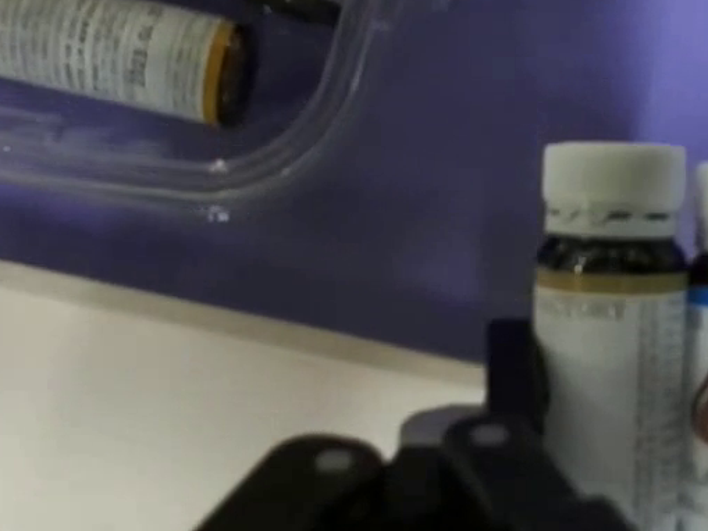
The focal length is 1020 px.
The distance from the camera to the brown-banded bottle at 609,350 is 14.9 cm.
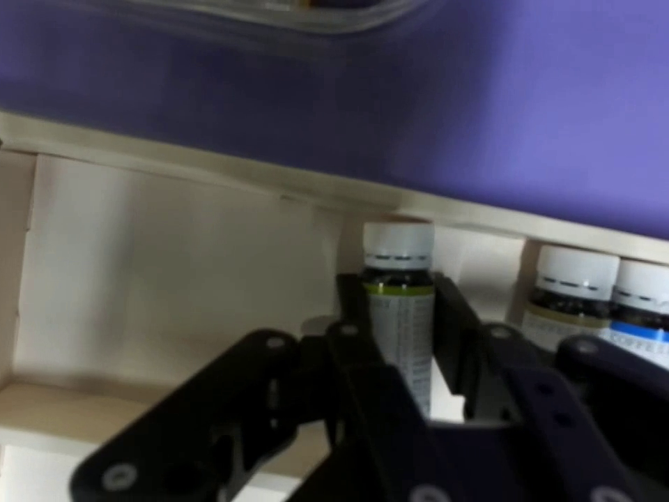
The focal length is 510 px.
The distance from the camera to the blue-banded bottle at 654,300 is 15.7 cm.
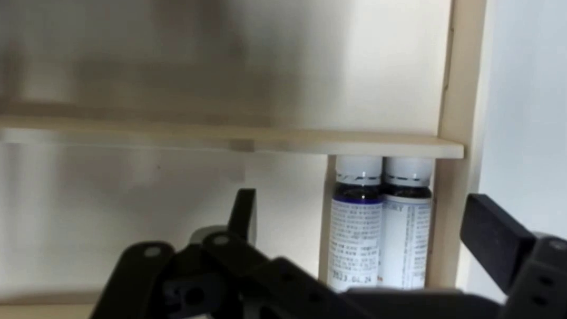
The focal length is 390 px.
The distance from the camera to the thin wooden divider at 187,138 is 16.3 cm.
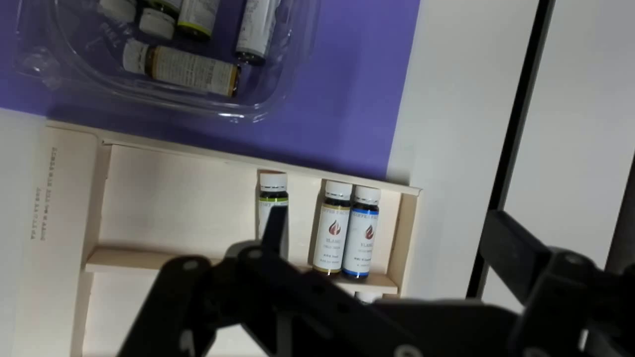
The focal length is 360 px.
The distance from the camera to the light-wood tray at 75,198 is 24.3 cm.
